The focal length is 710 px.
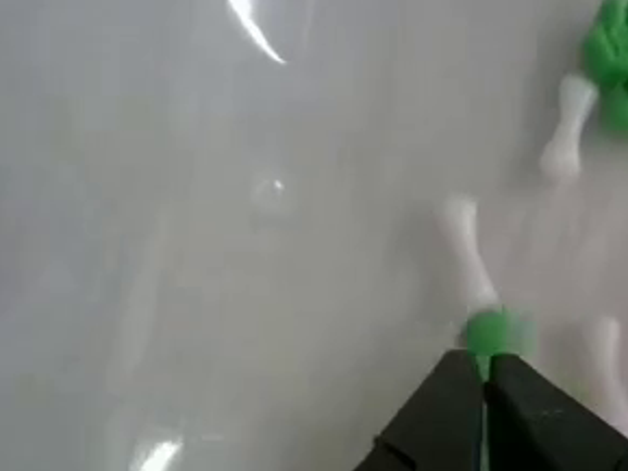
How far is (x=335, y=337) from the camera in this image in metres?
0.139

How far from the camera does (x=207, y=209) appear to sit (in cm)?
14.7

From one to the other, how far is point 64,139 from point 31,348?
1.66 inches

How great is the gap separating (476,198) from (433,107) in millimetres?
24

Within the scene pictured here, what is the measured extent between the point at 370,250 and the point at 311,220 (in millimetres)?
14

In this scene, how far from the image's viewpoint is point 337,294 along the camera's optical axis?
0.142 meters

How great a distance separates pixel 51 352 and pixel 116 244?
0.076 ft

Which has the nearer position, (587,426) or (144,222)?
(587,426)

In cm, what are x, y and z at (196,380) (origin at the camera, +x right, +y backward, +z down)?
(-2.1, -13.5, 2.7)

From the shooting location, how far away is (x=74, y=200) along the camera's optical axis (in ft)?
0.482

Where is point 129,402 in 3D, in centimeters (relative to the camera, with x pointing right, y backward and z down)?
(-3.3, -13.4, 3.0)

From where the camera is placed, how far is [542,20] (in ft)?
0.551

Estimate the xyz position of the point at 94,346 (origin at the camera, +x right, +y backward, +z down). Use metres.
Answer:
(-0.040, -0.137, 0.021)

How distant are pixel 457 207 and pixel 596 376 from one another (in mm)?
46

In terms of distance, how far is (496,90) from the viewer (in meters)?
0.161

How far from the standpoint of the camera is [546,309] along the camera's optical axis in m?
0.142

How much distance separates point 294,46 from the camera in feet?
0.531

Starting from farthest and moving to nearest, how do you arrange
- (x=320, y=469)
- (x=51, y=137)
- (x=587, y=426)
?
1. (x=51, y=137)
2. (x=320, y=469)
3. (x=587, y=426)

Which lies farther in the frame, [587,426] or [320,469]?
[320,469]

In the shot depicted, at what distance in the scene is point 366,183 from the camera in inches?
5.94

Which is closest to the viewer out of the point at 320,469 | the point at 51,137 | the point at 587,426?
the point at 587,426

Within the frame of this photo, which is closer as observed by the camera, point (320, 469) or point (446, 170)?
point (320, 469)

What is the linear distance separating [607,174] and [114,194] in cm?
10.6
